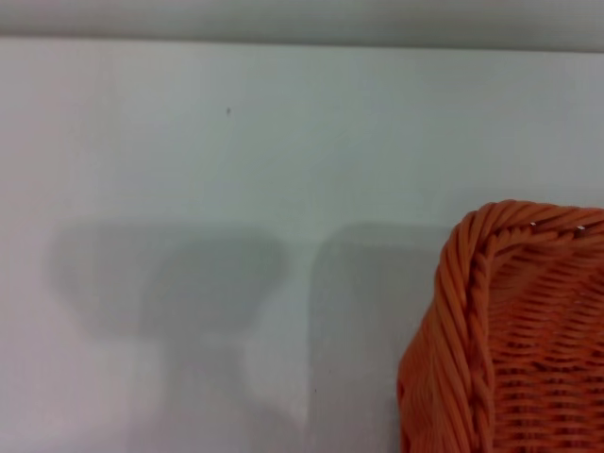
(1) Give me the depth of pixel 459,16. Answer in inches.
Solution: Around 14.2in.
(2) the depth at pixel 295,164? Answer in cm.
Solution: Around 31.2cm.
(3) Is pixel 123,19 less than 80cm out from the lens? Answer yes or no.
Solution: Yes.
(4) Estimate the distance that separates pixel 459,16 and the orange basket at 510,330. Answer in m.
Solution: Around 0.202m.
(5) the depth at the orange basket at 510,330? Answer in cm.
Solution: Around 26.5cm.
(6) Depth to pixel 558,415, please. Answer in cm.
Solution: Around 25.7cm.
